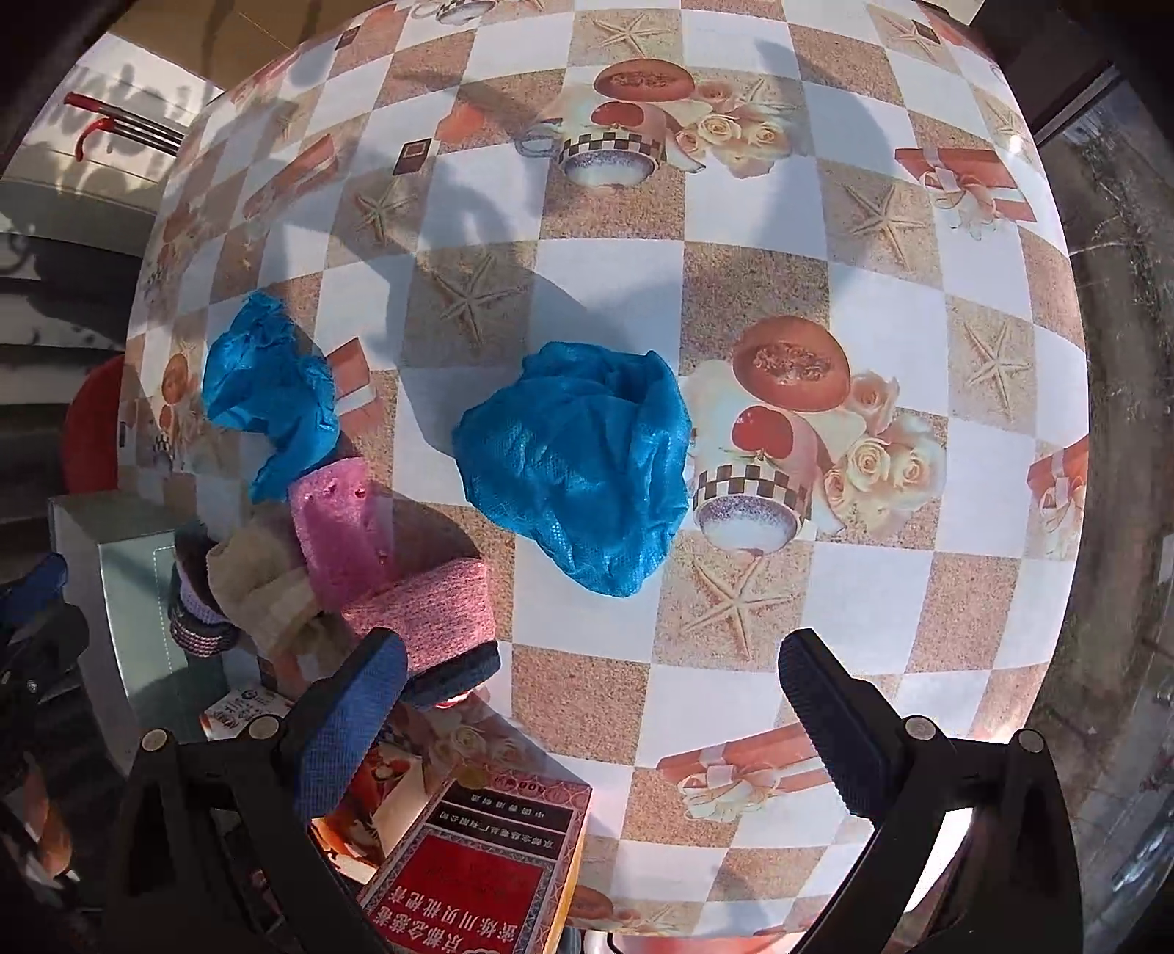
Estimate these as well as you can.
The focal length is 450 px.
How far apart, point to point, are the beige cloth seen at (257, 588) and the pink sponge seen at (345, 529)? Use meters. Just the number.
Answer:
0.062
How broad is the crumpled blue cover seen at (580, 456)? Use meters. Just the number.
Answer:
0.075
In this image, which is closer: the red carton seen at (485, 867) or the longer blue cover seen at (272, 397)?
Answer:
red carton
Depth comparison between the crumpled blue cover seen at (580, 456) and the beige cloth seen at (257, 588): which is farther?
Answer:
beige cloth
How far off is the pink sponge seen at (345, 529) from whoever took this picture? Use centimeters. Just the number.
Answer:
19.2
